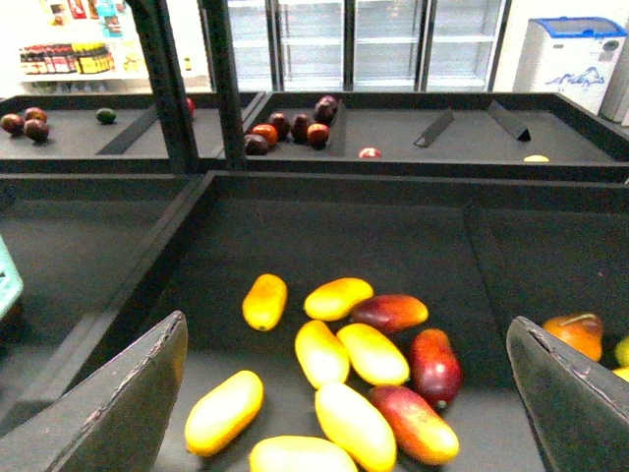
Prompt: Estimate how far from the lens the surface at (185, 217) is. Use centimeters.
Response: 81.4 cm.

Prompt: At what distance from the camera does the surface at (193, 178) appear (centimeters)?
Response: 96.7 cm.

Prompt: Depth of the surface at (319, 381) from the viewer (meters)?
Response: 0.506 m.

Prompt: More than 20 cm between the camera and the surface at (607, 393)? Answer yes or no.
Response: No.

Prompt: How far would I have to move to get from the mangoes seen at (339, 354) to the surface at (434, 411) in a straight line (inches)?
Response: 5.5 in.

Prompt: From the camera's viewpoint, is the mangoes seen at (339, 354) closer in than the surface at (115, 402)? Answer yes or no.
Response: No.

